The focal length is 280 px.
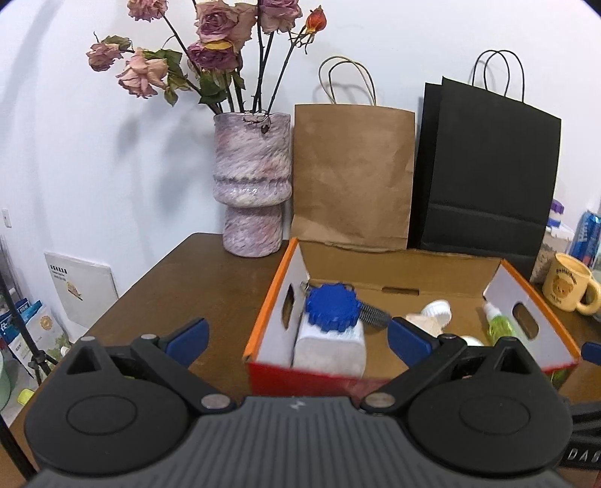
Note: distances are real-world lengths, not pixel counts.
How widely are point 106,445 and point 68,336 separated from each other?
4.843 ft

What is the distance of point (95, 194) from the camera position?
0.61m

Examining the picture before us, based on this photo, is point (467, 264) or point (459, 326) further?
point (467, 264)

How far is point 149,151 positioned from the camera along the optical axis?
1.789 feet

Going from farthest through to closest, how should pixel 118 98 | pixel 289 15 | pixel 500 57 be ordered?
pixel 118 98
pixel 500 57
pixel 289 15

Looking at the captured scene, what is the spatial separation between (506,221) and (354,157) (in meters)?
0.28

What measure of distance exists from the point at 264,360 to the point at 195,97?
0.52 meters

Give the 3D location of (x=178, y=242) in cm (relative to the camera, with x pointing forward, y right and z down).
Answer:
(63.0, -29.1, -1.9)

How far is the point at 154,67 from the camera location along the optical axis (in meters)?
0.28

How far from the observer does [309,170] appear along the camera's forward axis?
0.47 m

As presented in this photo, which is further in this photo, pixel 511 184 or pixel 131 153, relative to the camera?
pixel 131 153

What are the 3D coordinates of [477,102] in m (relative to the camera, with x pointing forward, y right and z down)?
(0.321, 0.273, -0.227)

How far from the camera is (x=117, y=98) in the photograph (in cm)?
49.6

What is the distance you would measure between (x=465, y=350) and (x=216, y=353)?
0.844ft

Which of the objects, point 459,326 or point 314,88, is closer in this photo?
point 459,326

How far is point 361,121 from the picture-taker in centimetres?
41.4

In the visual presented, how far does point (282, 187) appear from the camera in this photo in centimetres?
44.4

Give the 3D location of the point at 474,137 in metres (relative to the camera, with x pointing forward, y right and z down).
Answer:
(0.342, 0.268, -0.173)

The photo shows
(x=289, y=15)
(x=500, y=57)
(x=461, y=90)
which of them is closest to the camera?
(x=289, y=15)

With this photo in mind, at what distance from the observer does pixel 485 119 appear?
328 mm

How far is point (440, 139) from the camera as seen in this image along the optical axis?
1.167 ft

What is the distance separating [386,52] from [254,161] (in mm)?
319

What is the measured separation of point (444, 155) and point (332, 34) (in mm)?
299
